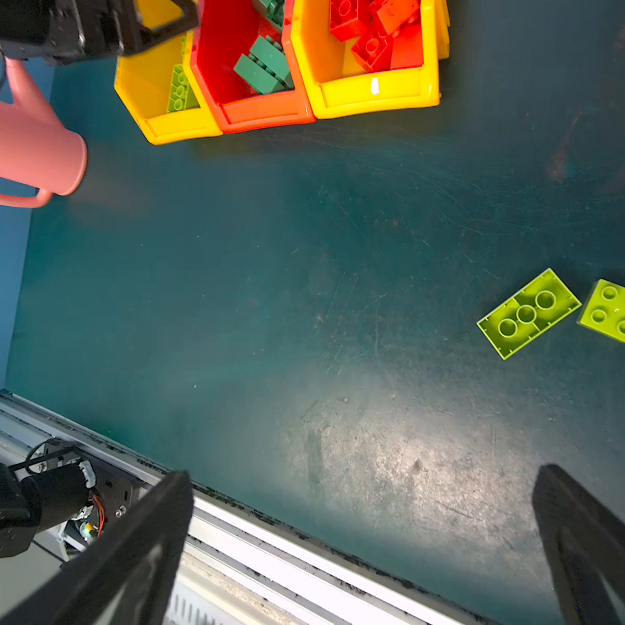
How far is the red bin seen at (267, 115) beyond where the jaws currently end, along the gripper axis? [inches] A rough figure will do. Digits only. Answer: 13
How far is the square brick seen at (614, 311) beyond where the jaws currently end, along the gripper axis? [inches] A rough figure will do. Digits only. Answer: 6
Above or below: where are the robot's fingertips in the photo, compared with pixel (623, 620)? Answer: above
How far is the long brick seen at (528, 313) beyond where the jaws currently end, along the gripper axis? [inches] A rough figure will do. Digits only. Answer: 7
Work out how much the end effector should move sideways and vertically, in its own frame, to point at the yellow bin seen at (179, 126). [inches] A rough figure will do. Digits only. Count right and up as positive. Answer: [-8, 3]
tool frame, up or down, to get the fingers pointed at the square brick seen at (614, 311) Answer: down
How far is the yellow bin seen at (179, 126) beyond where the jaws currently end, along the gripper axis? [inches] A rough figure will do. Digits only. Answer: 15
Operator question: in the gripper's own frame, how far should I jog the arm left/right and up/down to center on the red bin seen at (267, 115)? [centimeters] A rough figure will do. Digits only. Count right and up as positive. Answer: [-9, 9]
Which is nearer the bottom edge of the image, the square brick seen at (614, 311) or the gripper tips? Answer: the gripper tips
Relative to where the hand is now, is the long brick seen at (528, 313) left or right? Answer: right
